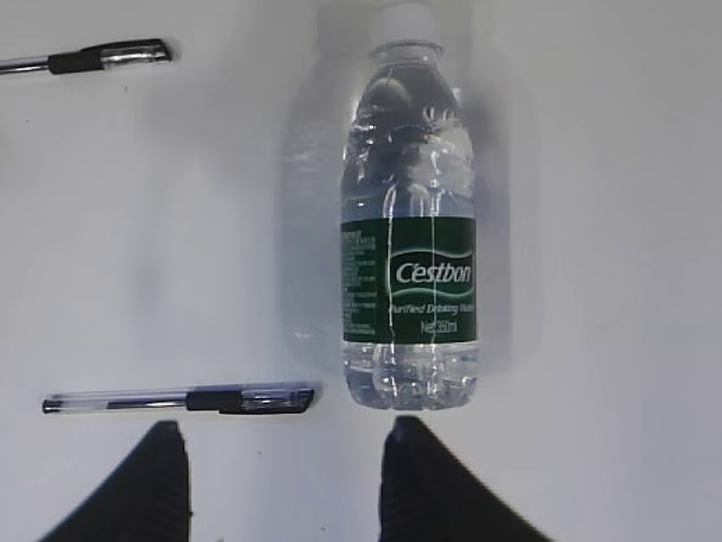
**Question:** In the image from the wrist camera, what shift lines the gripper up on the white cap?
(A) 6.1 centimetres left, 5.7 centimetres up (B) 6.1 centimetres right, 5.7 centimetres up (C) 6.1 centimetres left, 5.7 centimetres down (D) 6.1 centimetres right, 5.7 centimetres down
**Answer:** (B)

**Question:** How far away along the pointing direction is the white cap from the gripper fingertips?
(A) 6.3 centimetres (B) 21.9 centimetres (C) 11.8 centimetres
**Answer:** (B)

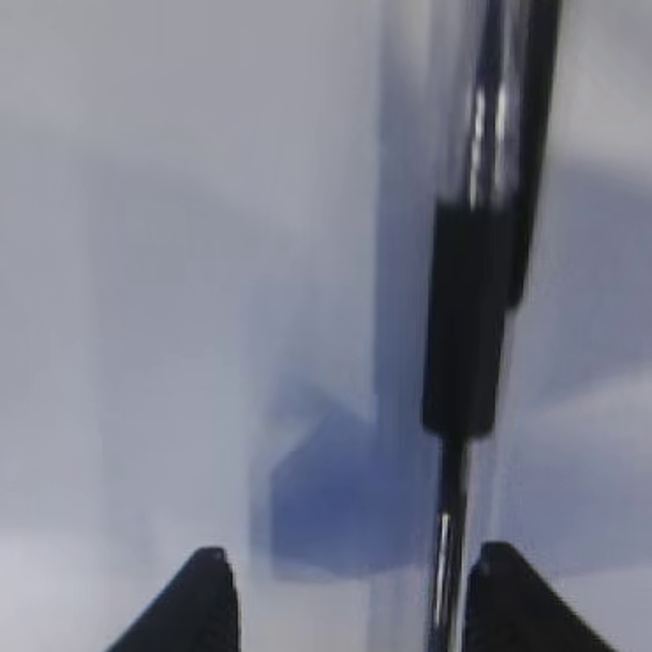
**Question:** In the image from the wrist camera, what shift lines the gripper up on the pen?
(A) 1.9 centimetres right, 6.8 centimetres up (B) 1.9 centimetres right, 6.8 centimetres down
**Answer:** (A)

**Question:** How far away along the pointing direction is the pen from the gripper fingertips?
**Answer:** 1.1 centimetres

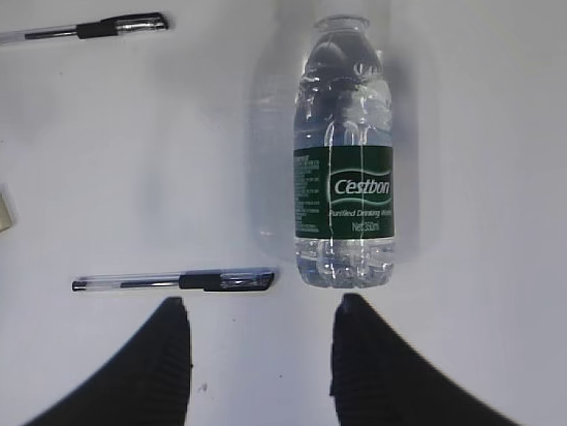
**Question:** In the image from the wrist camera, what shift lines the gripper up on the white cap?
(A) 5.2 centimetres left, 5.7 centimetres down (B) 5.2 centimetres right, 5.7 centimetres down (C) 5.2 centimetres left, 5.7 centimetres up (D) 5.2 centimetres right, 5.7 centimetres up
**Answer:** (D)

**Question:** How far away along the pointing direction is the white cap from the gripper fingertips?
(A) 22.0 centimetres (B) 12.6 centimetres
**Answer:** (A)

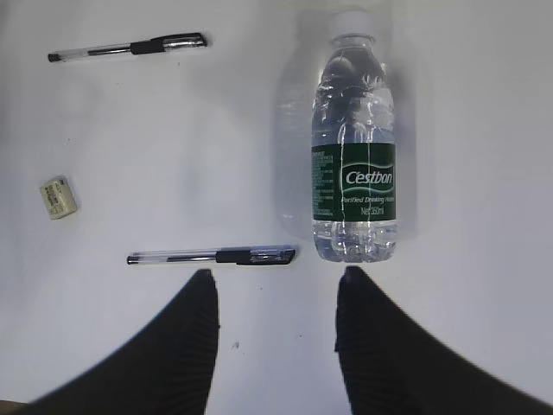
**Question:** In the image from the wrist camera, what shift lines the gripper up on the white cap?
(A) 6.1 centimetres right, 5.7 centimetres down (B) 6.1 centimetres left, 5.7 centimetres up (C) 6.1 centimetres right, 5.7 centimetres up (D) 6.1 centimetres left, 5.7 centimetres down
**Answer:** (C)

**Question:** How far away along the pointing direction is the white cap from the gripper fingertips?
(A) 88.4 centimetres (B) 21.8 centimetres (C) 43.9 centimetres
**Answer:** (B)

